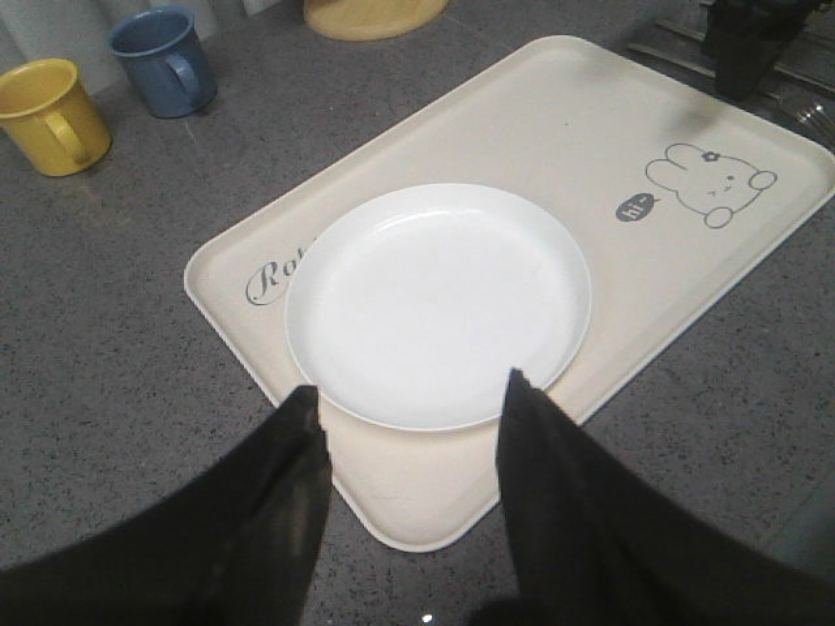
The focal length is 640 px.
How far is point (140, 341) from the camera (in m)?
0.417
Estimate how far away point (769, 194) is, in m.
0.418
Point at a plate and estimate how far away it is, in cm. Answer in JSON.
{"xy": [439, 287], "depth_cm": 40.5}
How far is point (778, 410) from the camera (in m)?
0.329
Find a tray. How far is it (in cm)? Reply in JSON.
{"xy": [676, 188], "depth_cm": 43.3}
